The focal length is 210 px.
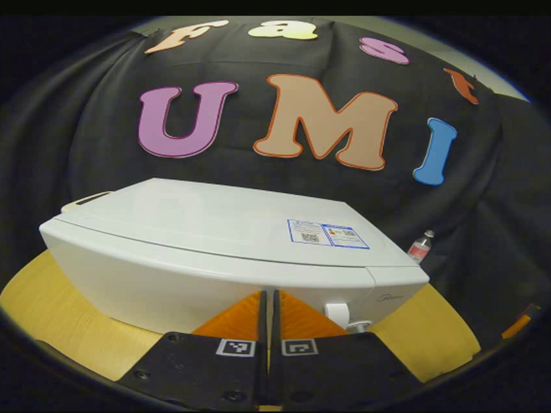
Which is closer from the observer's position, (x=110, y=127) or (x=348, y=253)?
(x=348, y=253)

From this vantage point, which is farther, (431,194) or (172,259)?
(431,194)

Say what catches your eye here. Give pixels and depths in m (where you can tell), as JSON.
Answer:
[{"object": "white microwave", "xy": [218, 253], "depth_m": 0.149}, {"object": "wooden table", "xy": [50, 304]}, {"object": "knobs", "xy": [336, 312], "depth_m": 0.141}]

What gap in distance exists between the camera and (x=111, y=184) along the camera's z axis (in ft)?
1.682

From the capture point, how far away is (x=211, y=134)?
0.480 metres

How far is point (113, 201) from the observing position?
7.95 inches

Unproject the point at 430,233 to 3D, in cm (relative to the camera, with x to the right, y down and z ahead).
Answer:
(43.4, 7.8, 45.4)

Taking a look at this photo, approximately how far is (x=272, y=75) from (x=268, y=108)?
108mm

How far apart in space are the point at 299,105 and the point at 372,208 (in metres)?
0.381

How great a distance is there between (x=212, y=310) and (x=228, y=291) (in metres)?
0.038

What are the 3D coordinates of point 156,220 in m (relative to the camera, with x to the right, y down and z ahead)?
(-0.117, 0.014, 0.180)

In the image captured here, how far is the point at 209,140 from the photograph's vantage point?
1.593ft

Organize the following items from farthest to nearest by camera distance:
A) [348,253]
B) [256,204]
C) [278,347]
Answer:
[256,204]
[348,253]
[278,347]

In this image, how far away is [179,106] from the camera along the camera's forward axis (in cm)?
45.5

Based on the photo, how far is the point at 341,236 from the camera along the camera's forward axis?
8.59 inches

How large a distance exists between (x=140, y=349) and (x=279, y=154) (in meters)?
0.532

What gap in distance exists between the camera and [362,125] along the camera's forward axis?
0.457 meters

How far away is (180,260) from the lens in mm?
131
